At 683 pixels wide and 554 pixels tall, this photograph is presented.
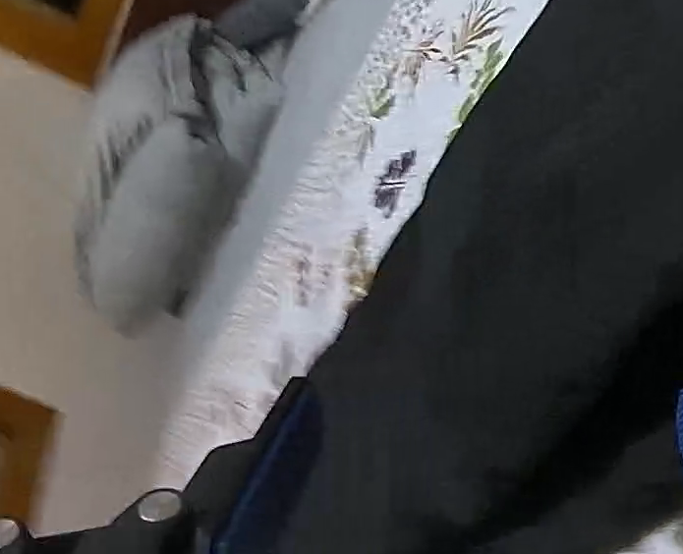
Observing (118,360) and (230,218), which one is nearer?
(230,218)

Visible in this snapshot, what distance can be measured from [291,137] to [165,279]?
0.635m

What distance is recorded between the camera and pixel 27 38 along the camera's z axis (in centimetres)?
217.6

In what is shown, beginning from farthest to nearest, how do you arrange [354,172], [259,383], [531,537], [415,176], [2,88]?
[2,88], [259,383], [354,172], [415,176], [531,537]

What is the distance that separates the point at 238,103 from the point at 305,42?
0.223 metres

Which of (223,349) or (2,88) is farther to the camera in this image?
(2,88)

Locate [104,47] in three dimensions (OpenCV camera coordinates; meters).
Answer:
(-1.019, -0.885, 2.205)

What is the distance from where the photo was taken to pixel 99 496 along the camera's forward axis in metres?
1.855

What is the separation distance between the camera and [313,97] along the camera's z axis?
1.094m

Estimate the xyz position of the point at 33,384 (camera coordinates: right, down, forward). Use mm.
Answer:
(-1160, 406, 1995)

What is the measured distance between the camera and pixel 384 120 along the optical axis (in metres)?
0.627

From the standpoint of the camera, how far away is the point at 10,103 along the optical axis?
7.325 ft

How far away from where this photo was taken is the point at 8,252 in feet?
7.405

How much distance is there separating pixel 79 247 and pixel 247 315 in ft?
2.901

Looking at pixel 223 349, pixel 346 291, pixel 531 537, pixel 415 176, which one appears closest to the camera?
pixel 531 537

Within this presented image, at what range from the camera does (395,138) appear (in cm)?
56.3

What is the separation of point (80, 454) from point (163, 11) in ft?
5.191

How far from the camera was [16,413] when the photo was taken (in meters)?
1.890

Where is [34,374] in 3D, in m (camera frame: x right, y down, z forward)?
(-1.165, 0.374, 2.019)

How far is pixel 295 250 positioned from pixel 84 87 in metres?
1.920

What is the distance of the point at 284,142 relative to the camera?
122.3 cm

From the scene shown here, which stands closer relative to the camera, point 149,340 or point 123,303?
point 123,303

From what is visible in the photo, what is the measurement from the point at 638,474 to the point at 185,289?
62.89 inches
